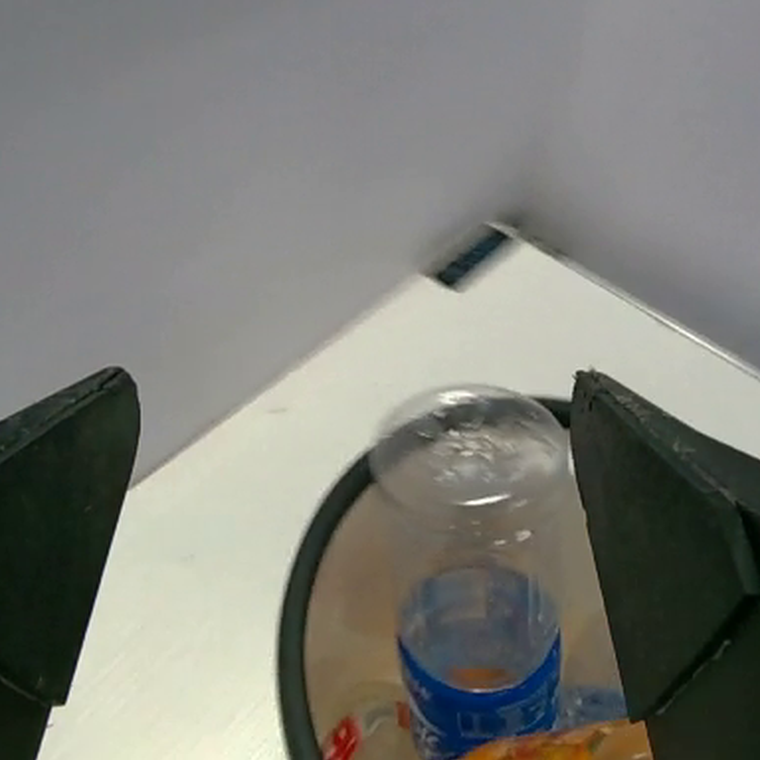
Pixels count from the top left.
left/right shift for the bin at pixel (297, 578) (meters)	left 0.020
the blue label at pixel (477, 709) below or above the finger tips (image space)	below
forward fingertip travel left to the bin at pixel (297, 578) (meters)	0.005
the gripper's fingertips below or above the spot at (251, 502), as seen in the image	above
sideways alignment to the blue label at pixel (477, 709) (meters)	right 0.041
